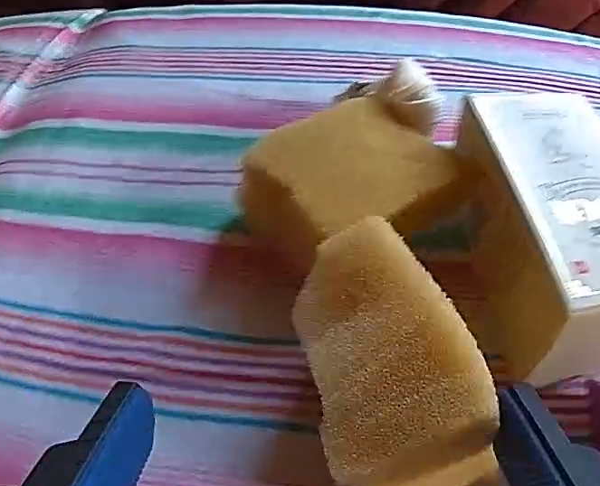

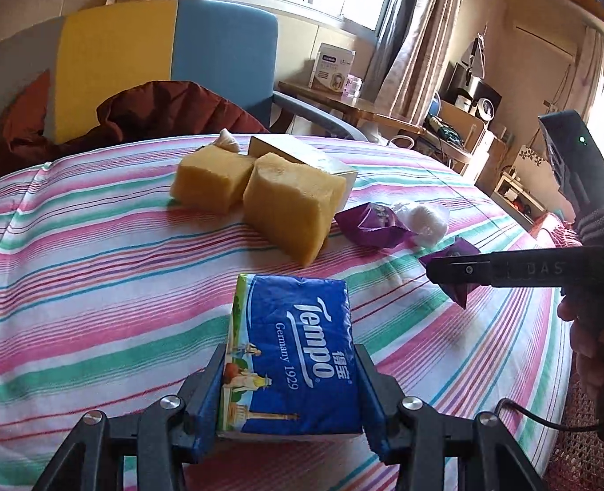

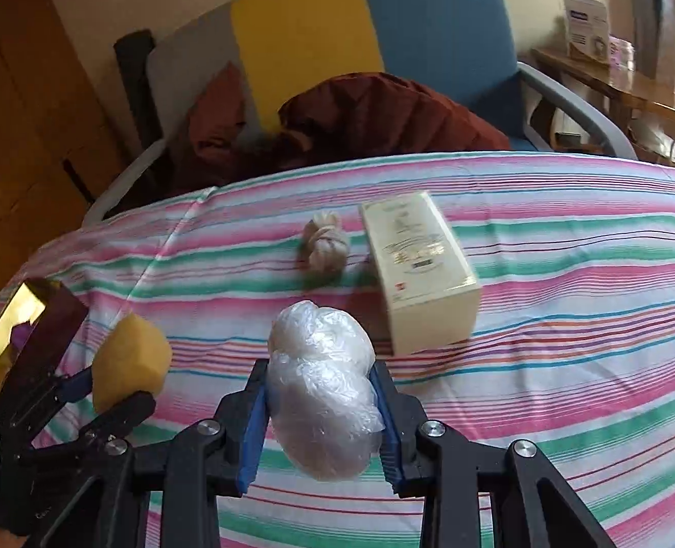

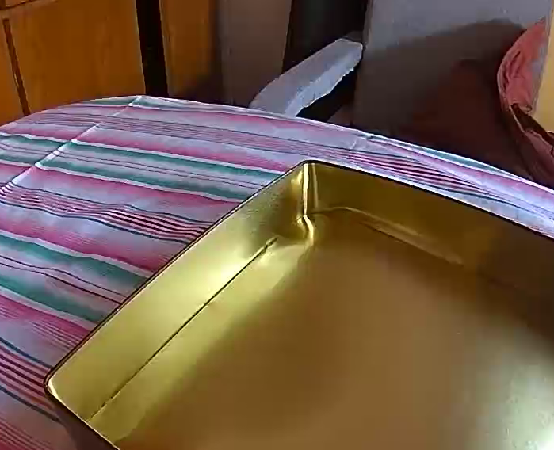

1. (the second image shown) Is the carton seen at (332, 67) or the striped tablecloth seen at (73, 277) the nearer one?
The striped tablecloth
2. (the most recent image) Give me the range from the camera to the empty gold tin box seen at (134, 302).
~25.9 cm
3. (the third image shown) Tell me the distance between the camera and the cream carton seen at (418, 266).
~17.1 cm
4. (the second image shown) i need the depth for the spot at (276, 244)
~20.2 cm
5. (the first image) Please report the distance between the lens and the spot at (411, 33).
~31.0 cm
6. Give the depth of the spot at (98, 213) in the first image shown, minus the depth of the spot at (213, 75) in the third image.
-52.9 cm
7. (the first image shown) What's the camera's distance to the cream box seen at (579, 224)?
~15.1 cm
